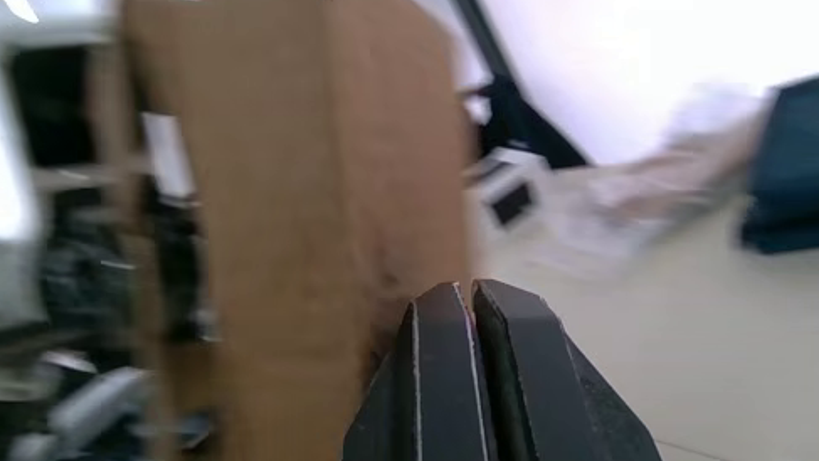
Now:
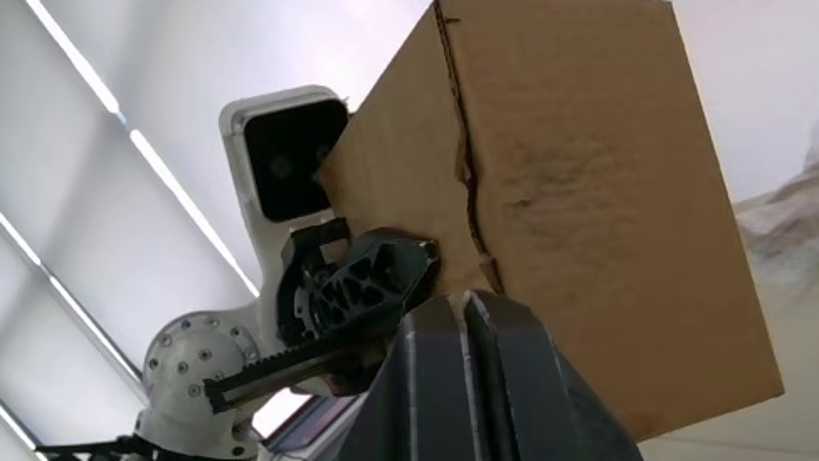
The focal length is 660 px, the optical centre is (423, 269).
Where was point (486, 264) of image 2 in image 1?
moved
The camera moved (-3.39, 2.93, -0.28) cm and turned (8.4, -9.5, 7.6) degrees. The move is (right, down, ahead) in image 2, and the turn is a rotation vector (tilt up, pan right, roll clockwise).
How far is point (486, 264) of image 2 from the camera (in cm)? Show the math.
Match in image 1: it moved, so can't triangulate
Depth ≈ 13.2 cm
